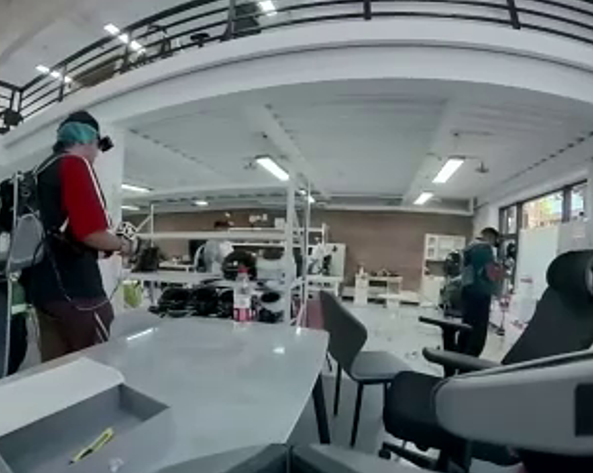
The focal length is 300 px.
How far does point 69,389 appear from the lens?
0.363m

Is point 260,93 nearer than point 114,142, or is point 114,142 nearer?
point 260,93

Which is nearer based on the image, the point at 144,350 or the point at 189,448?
the point at 189,448

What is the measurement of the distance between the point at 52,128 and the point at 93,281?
11.437 ft

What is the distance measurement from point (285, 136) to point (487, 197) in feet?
13.023

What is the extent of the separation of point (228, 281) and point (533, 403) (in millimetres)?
2569

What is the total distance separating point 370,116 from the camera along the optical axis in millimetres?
3401

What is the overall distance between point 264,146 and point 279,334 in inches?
151.10

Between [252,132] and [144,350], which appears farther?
[252,132]

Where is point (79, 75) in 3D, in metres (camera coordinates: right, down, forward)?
(-2.869, -2.344, 3.407)

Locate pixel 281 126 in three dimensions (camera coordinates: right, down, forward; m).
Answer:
(-0.177, -1.383, 3.730)

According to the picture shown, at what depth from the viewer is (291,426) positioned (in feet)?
1.414

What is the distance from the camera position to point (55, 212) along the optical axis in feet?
3.205

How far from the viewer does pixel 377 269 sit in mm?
5616

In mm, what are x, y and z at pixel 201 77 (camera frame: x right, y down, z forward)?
(-837, -1473, 2575)

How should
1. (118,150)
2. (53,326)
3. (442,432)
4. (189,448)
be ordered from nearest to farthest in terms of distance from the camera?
(189,448)
(442,432)
(53,326)
(118,150)

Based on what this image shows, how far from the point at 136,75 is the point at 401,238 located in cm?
484.6

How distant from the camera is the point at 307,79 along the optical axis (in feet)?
7.638

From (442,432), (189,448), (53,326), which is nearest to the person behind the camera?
(189,448)

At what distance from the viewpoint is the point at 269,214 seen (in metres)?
5.252

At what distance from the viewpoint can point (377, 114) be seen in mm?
3338

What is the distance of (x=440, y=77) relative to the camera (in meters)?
2.088

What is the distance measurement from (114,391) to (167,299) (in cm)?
264.0
